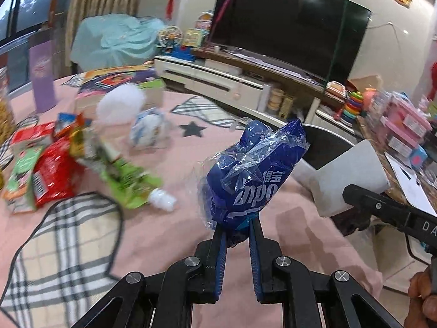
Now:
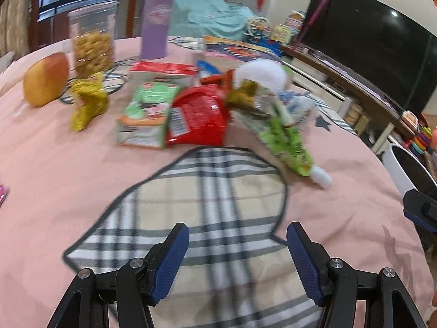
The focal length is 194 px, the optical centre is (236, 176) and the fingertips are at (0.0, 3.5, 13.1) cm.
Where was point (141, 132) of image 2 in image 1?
[18, 202]
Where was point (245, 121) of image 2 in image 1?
[89, 164]
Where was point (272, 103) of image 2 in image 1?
[98, 143]
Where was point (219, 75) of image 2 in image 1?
[69, 125]
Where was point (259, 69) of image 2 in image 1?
[112, 100]
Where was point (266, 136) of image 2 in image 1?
[105, 175]
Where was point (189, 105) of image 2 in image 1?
[43, 167]
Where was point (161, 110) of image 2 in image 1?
[27, 178]
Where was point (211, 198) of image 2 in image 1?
[62, 248]
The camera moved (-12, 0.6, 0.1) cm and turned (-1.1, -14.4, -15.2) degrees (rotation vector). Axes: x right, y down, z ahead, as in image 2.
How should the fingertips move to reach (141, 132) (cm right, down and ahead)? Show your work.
In image 1: (18, 202)
Lens distortion: too large to triangulate
Depth by eye ≈ 15.8 cm
Right of the camera ≈ -8.6 cm
Down from the camera ≈ -4.0 cm
Offset = (right, down, depth) − fingertips = (-8.6, -4.0, 15.8) − (0.0, 3.5, 13.1) = (-8.6, -7.5, 2.7) cm
Between the fingers? no
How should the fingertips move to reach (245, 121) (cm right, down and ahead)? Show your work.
In image 1: (89, 164)
Lens distortion: too large to triangulate
Depth by eye ≈ 20.3 cm
Right of the camera ≈ 1.0 cm
Down from the camera ≈ -6.0 cm
Offset = (right, down, depth) − fingertips = (1.0, -6.0, 20.3) − (0.0, 3.5, 13.1) = (1.0, -9.5, 7.2) cm
Between the fingers? no
